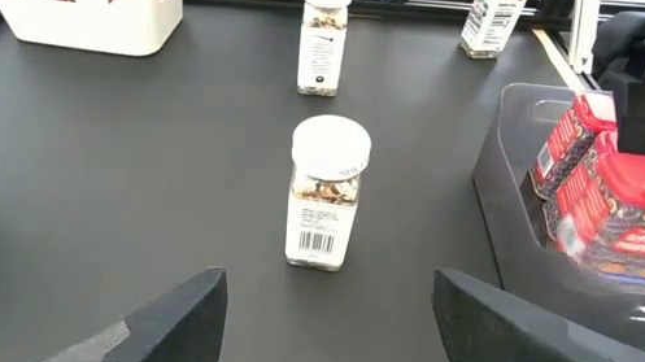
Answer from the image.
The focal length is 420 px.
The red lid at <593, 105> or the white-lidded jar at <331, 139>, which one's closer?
The white-lidded jar is closer to the camera.
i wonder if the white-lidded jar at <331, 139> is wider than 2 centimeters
yes
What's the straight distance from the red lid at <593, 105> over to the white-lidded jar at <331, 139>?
~22.1 centimeters
